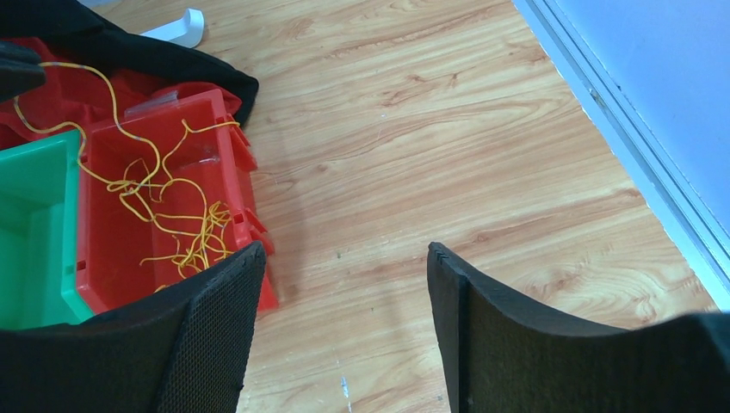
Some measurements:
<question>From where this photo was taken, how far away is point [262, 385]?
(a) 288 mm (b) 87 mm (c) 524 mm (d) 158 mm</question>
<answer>a</answer>
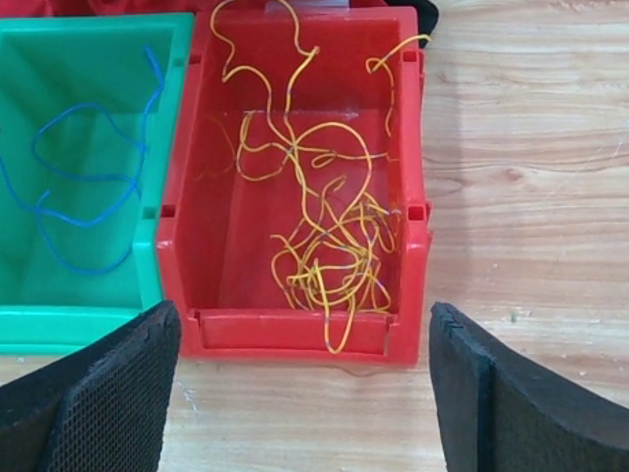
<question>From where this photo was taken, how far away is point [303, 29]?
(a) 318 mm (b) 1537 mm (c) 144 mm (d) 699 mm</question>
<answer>a</answer>
